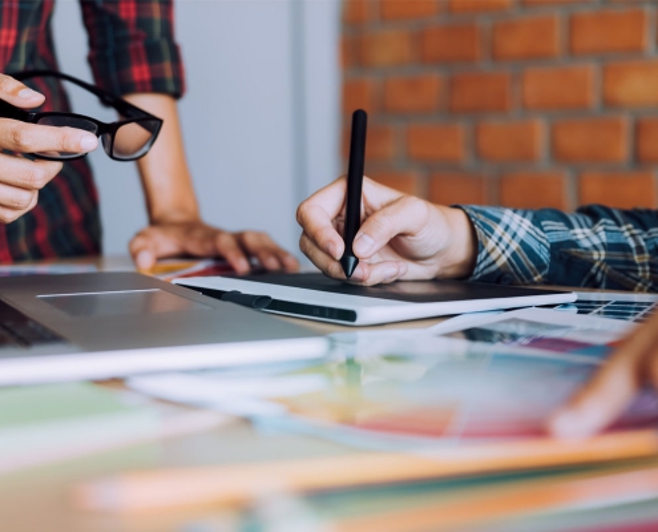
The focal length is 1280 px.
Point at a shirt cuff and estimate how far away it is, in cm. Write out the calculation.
Position in the image: (508, 246)
Opposite edges: (471, 205), (541, 282)
Apparent size = √((541 - 471)² + (282 - 205)²) = 104 px
Physical size ≈ 9.5 cm
Distance from the camera = focal length · physical size / apparent size = 1280 · 9.5 / 104 = 116.9 cm
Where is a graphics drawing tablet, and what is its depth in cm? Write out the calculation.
Position in the image: (370, 297)
Opposite edges: (174, 281), (573, 301)
Apparent size = √((573 - 174)² + (301 - 281)²) = 400 px
Physical size ≈ 29.6 cm
Distance from the camera = focal length · physical size / apparent size = 1280 · 29.6 / 400 = 94.7 cm
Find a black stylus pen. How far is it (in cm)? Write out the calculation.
Position in the image: (354, 189)
Opposite edges: (348, 278), (360, 109)
Apparent size = √((360 - 348)² + (278 - 109)²) = 169 px
Physical size ≈ 13.9 cm
Distance from the camera = focal length · physical size / apparent size = 1280 · 13.9 / 169 = 105.3 cm
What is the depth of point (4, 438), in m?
0.679
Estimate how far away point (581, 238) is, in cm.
119.9
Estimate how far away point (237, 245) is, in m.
1.309
